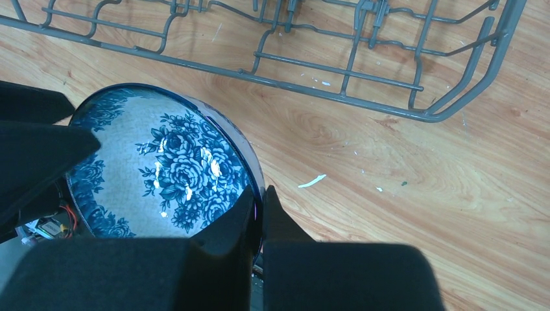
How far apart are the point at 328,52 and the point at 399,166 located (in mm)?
138

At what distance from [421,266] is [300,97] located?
10.87 inches

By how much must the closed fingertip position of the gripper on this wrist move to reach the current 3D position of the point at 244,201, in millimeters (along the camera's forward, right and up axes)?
(-34, -5, 0)

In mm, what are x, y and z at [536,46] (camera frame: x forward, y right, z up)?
(245, 233, 95)

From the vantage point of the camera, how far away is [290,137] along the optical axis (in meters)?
0.308

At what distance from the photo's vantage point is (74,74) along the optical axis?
355 millimetres

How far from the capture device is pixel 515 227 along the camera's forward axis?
0.274 m

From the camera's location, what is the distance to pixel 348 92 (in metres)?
0.286

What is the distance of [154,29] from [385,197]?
12.61 inches

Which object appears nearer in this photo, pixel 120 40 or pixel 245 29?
pixel 245 29

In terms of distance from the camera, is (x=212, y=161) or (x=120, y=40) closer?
(x=212, y=161)

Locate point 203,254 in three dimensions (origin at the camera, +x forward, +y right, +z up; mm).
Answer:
(41, -10, -15)

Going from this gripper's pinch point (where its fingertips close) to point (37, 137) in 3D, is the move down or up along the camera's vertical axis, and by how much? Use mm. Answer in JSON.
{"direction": "up", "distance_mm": 26}

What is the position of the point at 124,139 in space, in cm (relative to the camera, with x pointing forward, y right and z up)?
(16.0, -8.5, 0.8)

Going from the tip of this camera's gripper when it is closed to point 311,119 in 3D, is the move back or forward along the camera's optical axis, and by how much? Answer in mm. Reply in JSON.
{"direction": "forward", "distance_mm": 151}

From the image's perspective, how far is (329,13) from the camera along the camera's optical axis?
10.87 inches

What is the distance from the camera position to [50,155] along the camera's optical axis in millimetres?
118

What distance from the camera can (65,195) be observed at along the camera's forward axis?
0.377m

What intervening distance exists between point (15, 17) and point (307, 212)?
44.6cm

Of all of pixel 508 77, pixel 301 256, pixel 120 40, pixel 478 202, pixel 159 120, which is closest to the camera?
pixel 301 256

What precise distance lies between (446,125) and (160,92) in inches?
10.36

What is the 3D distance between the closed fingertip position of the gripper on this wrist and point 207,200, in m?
0.039

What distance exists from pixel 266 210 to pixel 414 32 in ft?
0.821

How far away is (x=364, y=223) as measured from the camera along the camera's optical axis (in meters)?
0.307

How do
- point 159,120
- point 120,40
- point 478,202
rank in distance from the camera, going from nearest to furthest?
1. point 159,120
2. point 478,202
3. point 120,40

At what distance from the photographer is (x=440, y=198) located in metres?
0.285
